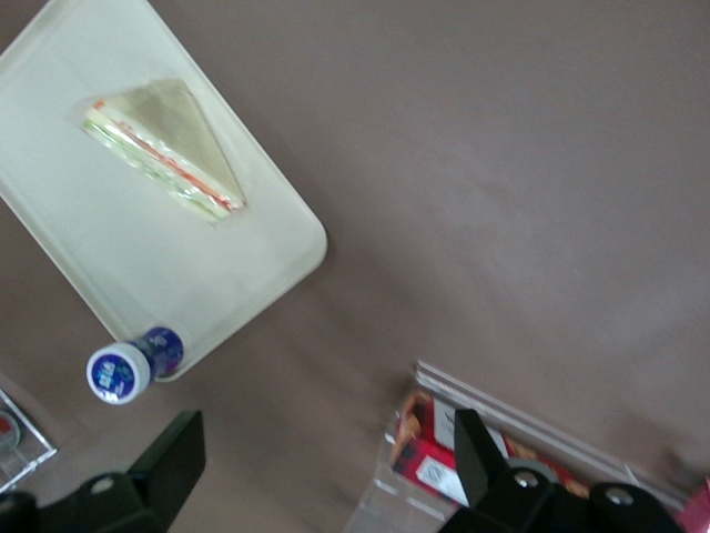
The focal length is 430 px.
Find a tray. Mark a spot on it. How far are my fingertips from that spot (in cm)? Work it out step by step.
Where the fingertips would meet: pixel (333, 414), depth ~ 15.5 cm
Tray: pixel (149, 265), depth ~ 46.7 cm
Ahead = object depth - fingertip depth = 46.7 - 15.5 = 31.2 cm
Right of the fingertips ~ -22.2 cm
Down from the fingertips ~ -5.5 cm
Straight-line distance = sqrt(ahead**2 + right**2 + down**2) = sqrt(31.2**2 + (-22.2)**2 + (-5.5)**2) = 38.7 cm
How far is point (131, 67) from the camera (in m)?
0.440
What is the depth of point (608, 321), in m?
0.411
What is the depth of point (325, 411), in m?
0.464
